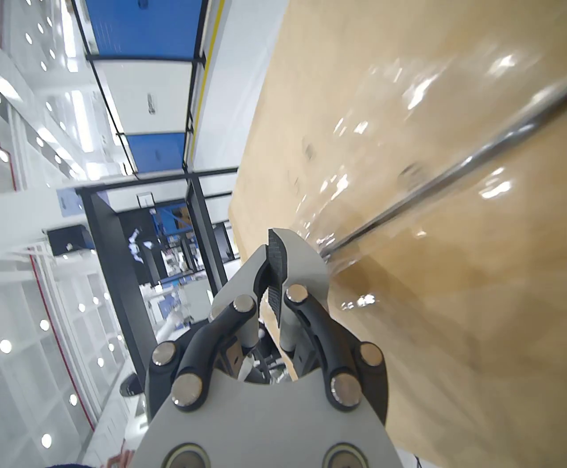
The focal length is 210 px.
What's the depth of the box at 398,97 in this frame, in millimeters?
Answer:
69 mm
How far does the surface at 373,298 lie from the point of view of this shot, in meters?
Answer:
0.104 m
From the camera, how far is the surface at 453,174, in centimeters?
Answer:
6.2 cm
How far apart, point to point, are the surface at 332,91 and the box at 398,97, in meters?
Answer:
0.032 m
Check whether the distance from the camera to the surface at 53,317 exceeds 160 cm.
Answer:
yes
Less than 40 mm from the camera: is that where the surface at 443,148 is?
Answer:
no
